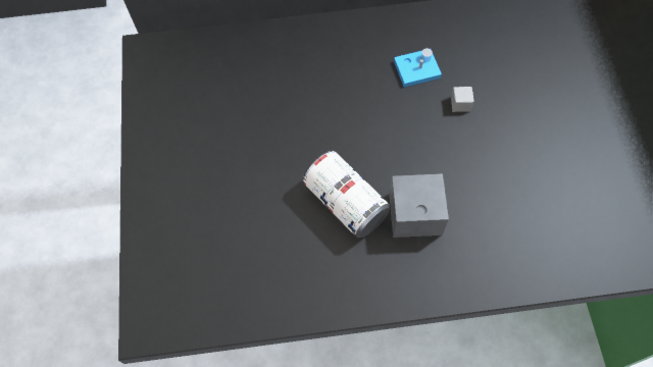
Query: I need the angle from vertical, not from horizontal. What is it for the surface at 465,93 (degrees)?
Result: 90 deg
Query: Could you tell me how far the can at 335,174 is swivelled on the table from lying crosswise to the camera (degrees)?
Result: 48 deg
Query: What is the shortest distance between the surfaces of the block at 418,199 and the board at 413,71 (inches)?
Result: 7 inches
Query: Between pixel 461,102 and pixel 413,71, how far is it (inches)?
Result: 4 inches
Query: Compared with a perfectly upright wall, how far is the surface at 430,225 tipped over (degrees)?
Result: 0 deg
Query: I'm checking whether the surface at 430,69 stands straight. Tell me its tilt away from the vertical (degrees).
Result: 90 deg
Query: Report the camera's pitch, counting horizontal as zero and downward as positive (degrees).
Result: 65 deg
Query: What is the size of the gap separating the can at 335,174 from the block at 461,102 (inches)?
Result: 8 inches
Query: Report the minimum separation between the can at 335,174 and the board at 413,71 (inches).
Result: 7 inches
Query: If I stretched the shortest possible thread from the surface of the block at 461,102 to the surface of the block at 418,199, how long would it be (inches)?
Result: 6 inches
